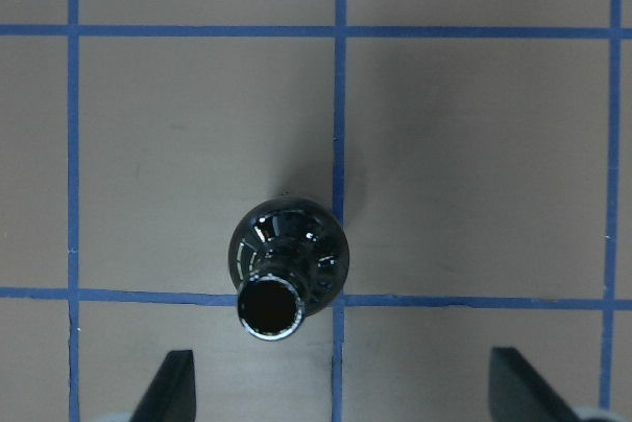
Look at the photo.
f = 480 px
Test item: indicate whether the bottle is located left or right of the gripper.
A. right
B. left
B

How much does the wrist need to advance for the fingertips to be even with the bottle?
A. 0.095 m
B. 0.067 m
A

wrist view, how much up or down to line the jaws with the bottle?
Up: 0.015 m

